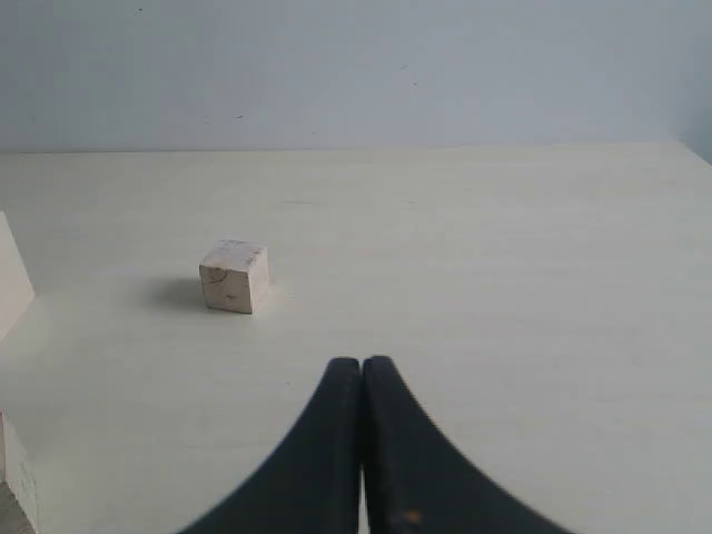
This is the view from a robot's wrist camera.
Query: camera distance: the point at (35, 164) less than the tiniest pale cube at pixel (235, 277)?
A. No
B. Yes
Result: A.
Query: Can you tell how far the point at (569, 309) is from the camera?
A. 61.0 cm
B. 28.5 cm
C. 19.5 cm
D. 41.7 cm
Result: D.
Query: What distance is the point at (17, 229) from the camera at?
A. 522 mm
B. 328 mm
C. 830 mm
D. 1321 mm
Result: A.
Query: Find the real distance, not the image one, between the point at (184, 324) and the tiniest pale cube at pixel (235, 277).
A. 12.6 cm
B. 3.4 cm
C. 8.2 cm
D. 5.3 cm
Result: D.
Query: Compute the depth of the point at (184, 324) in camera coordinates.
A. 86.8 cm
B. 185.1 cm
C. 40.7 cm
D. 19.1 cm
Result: C.
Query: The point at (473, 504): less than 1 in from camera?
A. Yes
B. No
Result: B.
